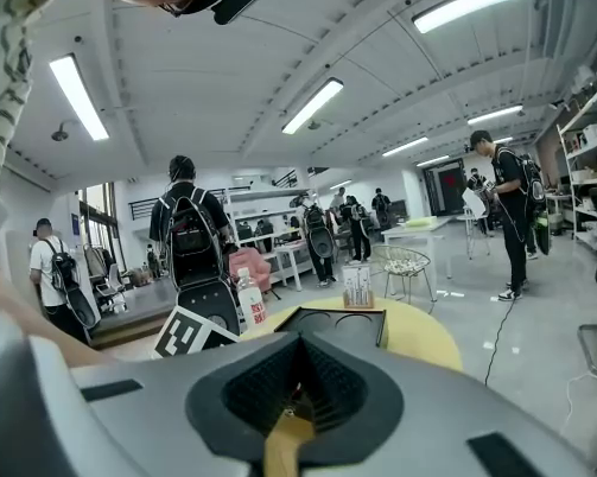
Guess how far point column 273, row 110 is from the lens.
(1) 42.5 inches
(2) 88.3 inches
2

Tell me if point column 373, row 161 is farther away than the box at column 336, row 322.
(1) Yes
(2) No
1

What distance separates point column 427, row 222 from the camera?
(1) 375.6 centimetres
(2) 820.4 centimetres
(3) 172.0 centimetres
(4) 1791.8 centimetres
3

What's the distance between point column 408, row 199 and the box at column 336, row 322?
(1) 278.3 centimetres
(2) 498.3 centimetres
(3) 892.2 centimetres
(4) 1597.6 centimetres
2

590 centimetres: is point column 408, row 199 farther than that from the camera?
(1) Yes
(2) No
2

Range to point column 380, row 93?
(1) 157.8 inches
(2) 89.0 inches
2

